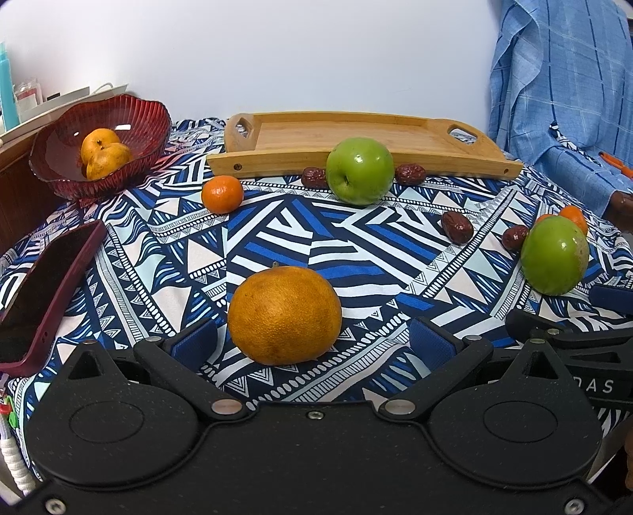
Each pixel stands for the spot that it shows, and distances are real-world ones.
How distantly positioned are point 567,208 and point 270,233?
0.936 feet

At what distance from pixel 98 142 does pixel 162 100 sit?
0.35m

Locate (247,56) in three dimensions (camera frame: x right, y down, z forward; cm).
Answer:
(-15.2, -43.7, 55.0)

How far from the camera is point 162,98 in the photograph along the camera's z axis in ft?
1.89

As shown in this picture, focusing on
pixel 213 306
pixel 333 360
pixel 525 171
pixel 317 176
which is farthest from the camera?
pixel 525 171

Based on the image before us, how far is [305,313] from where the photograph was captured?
0.361 feet

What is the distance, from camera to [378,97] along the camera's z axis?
631 mm

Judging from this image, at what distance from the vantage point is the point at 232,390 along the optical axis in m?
0.12

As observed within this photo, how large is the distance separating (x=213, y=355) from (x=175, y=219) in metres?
0.15

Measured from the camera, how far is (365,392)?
120mm

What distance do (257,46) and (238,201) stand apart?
521mm

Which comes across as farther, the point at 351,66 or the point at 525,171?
the point at 351,66

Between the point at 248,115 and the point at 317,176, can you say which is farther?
the point at 248,115

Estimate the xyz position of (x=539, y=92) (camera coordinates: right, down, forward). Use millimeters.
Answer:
(559, -393, 493)

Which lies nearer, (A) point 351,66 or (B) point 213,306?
(B) point 213,306

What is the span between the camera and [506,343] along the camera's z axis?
13.9cm

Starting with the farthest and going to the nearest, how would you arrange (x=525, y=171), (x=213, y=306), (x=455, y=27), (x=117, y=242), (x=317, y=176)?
(x=455, y=27), (x=525, y=171), (x=317, y=176), (x=117, y=242), (x=213, y=306)

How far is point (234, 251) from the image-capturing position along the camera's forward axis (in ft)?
0.65

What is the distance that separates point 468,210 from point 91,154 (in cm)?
46.0

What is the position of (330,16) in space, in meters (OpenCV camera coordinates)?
(0.035, -0.522, 0.507)

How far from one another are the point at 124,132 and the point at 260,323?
414 mm

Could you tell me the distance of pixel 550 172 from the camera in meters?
0.51

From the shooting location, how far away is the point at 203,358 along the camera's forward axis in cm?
11.6
